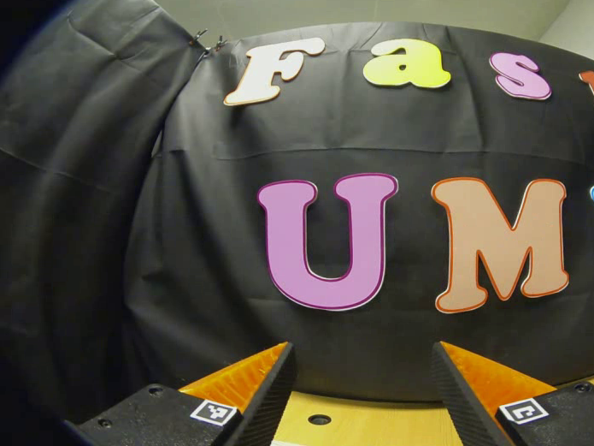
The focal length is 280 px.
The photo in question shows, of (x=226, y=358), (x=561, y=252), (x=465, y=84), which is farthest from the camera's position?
(x=226, y=358)

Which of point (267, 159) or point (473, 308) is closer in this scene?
point (473, 308)

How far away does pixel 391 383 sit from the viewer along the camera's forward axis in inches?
19.72

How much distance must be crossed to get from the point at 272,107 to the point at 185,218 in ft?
1.23

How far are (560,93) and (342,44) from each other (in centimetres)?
63.5

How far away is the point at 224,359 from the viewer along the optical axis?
2.060 ft

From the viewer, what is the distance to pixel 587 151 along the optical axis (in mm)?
351

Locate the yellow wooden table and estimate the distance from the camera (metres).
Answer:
[367, 430], 0.404 metres

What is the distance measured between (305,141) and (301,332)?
1.571ft

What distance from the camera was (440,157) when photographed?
1.585 feet

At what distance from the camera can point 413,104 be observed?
520 millimetres

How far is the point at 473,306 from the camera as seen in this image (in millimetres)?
431

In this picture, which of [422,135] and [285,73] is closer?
[422,135]

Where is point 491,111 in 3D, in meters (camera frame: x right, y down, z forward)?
(0.422, -0.297, 0.455)

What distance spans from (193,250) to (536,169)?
82.5cm

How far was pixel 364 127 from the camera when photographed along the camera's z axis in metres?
0.55

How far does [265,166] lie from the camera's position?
2.001 ft

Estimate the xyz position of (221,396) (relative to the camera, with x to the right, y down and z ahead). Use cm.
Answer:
(-3.7, 7.8, 8.8)
